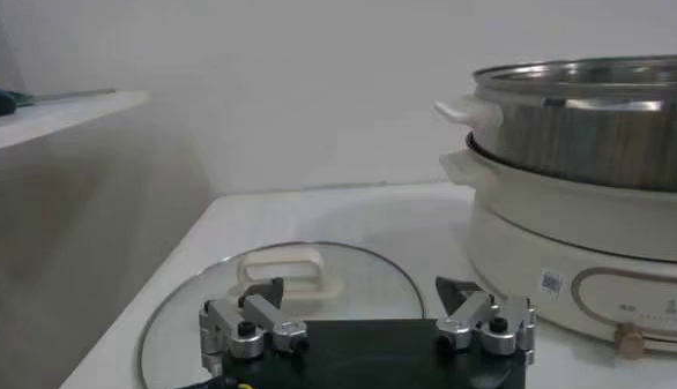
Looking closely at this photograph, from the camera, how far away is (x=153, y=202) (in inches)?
29.37

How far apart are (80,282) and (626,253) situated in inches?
37.17

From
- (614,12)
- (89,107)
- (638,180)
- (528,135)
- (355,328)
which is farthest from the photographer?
(614,12)

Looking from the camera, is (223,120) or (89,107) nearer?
(89,107)

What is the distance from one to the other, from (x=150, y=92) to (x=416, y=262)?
545mm

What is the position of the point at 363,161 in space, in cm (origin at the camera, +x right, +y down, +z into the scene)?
(4.7, -6.3, 71.6)

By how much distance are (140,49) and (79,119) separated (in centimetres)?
28.0

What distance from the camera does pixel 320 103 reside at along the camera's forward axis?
67.9cm

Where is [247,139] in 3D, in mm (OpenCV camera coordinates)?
(-167, -102, 702)

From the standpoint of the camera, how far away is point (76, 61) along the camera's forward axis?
2.143 feet

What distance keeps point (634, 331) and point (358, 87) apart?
0.52 metres

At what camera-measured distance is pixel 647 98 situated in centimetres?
24.5

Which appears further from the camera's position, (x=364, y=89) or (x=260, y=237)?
(x=364, y=89)

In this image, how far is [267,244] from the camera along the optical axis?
1.769 feet

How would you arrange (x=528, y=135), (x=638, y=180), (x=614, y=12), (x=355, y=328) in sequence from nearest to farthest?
(x=355, y=328) → (x=638, y=180) → (x=528, y=135) → (x=614, y=12)

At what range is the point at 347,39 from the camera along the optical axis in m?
0.64

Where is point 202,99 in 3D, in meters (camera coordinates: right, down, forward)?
(-0.242, -0.169, 0.677)

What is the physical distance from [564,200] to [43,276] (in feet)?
3.17

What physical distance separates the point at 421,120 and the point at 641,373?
1.604 feet

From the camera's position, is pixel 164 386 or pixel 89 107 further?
pixel 89 107

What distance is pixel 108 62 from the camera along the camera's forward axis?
25.76 inches

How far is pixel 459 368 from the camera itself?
0.14 meters

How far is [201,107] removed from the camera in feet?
2.24
